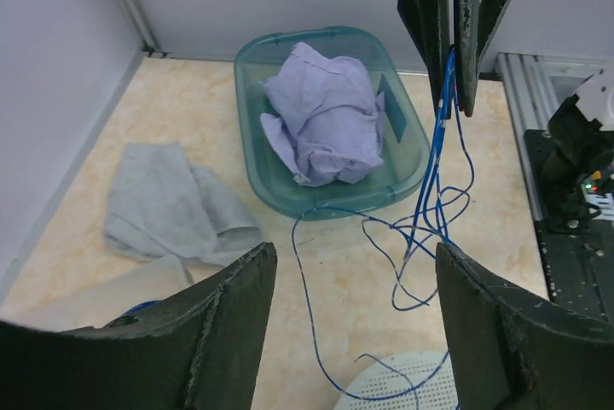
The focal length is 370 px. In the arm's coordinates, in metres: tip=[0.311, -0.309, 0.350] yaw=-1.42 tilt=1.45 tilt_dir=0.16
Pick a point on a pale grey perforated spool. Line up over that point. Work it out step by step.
Pale grey perforated spool: at (377, 383)
Where the gripper would land: (366, 368)
Gap right in the image ≈ 0.010 m
Gap up in the image ≈ -0.015 m
Image right, in the arm's axes = (cos(yaw), sin(yaw)) = (cos(-1.42), sin(-1.42)) = (0.150, -0.989)
Image up, in the arm's axes = (-sin(yaw), cos(yaw)) = (0.989, 0.150)
Move = gap right * image right + gap up * image up = 0.010 * (0.150, -0.989) + (-0.015) * (0.989, 0.150) = (-0.013, -0.012) m
Target = tip + move = (0.311, -0.309) + (-0.013, -0.012) = (0.298, -0.321) m
Distance to move = sqrt((-0.013)^2 + (-0.012)^2) = 0.018 m
Lined up already (within 0.02 m)? 0.018 < 0.02, so yes
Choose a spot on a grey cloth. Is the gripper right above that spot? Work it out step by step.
Grey cloth: at (179, 215)
Where the gripper would land: (366, 368)
Gap right in the image ≈ -0.247 m
Gap up in the image ≈ 0.188 m
Image right, in the arm's axes = (cos(yaw), sin(yaw)) = (cos(-1.42), sin(-1.42)) = (0.150, -0.989)
Image up, in the arm's axes = (-sin(yaw), cos(yaw)) = (0.989, 0.150)
Move = gap right * image right + gap up * image up = -0.247 * (0.150, -0.989) + 0.188 * (0.989, 0.150) = (0.149, 0.272) m
Target = tip + move = (0.311, -0.309) + (0.149, 0.272) = (0.460, -0.037) m
Distance to move = sqrt(0.149^2 + 0.272^2) = 0.310 m
Lined up (within 0.02 m)? 0.310 >= 0.02, so no
